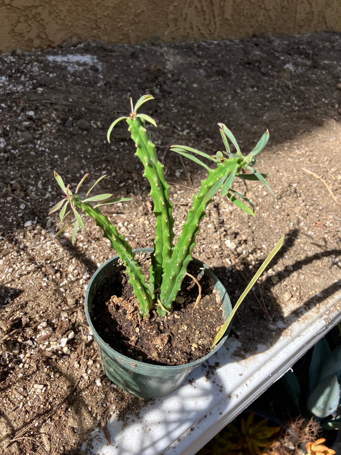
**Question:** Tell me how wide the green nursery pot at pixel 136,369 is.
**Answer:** I'd put it at 0.106 m.

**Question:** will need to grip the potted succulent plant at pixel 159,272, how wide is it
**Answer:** Around 0.151 m across.

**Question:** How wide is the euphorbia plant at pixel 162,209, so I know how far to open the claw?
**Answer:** Looks like 0.150 m.

